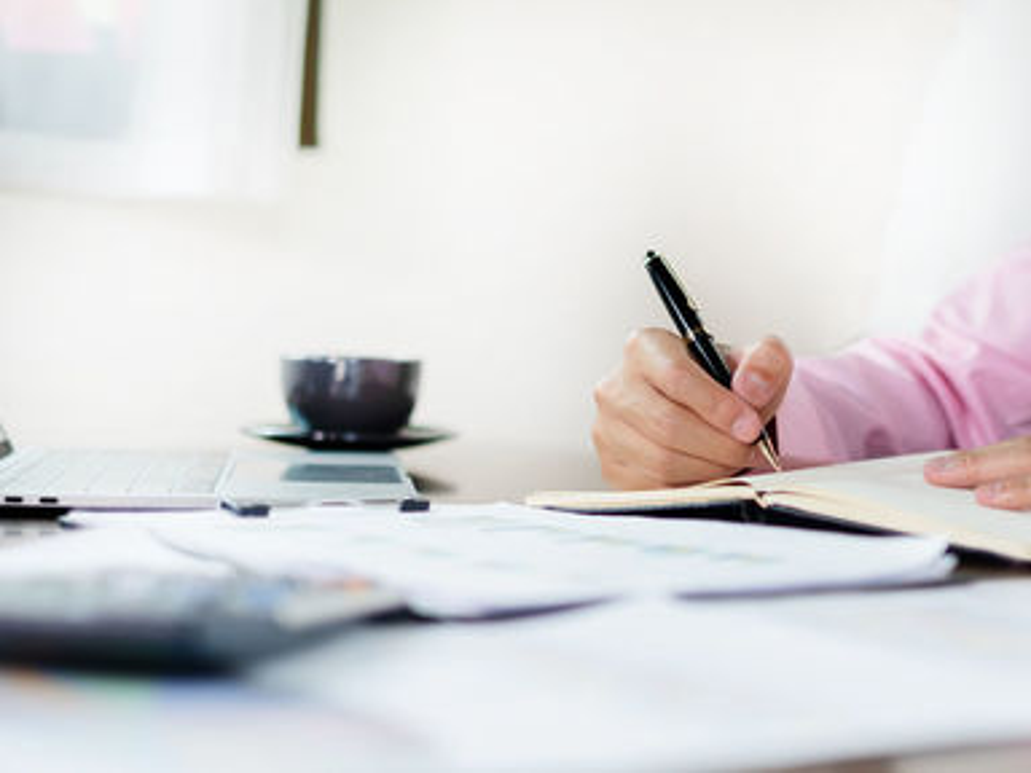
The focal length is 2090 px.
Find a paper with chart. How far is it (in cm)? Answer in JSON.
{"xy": [554, 554], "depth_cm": 90.2}
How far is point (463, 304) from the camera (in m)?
1.958
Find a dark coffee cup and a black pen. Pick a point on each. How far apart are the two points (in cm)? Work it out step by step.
Dark coffee cup: at (350, 393), depth ≈ 147.7 cm
Black pen: at (696, 336), depth ≈ 122.9 cm
Difference across the image ≈ 24.4 cm
Depth difference = 147.7 − 122.9 = 24.8 cm
Distance = √(difference across the image² + depth difference²) = √(24.4² + 24.8²) = 34.8 cm
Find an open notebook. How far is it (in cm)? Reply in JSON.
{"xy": [871, 508], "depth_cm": 100.7}
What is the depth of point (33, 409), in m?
1.857
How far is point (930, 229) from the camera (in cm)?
203.5
